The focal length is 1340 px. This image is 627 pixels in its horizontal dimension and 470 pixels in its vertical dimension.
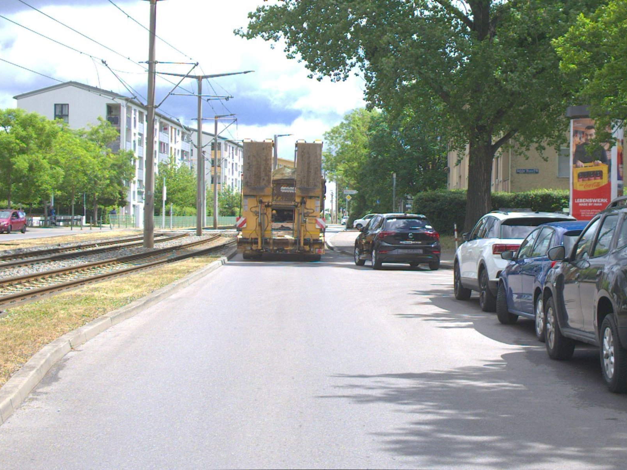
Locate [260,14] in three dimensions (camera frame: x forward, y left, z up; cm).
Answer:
(4389, 175, 717)

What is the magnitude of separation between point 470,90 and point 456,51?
208cm

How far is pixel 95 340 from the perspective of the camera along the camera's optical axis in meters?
15.5

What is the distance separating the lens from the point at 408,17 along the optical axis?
4176 cm

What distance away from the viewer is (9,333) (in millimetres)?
15652

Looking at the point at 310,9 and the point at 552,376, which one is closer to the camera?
the point at 552,376

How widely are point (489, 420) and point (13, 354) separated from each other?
5.40 m

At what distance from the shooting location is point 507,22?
157 ft

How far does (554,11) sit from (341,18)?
25.0 feet

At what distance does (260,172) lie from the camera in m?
38.1

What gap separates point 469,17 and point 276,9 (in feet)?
21.7

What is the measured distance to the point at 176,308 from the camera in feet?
68.2

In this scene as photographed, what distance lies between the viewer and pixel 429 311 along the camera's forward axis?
2070cm

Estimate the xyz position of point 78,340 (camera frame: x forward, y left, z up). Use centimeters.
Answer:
(1471, 258, -114)

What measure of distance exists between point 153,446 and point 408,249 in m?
25.1

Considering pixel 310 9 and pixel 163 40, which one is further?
pixel 163 40

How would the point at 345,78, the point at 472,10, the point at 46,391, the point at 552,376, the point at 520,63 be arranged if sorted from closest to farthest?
the point at 46,391 → the point at 552,376 → the point at 520,63 → the point at 345,78 → the point at 472,10

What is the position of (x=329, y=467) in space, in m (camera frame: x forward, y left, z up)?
(8.24, -0.10, -1.42)

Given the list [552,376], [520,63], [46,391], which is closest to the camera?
[46,391]

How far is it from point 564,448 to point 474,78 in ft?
117

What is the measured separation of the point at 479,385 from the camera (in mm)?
12193

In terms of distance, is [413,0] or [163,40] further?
[163,40]

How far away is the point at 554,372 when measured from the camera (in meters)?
13.3
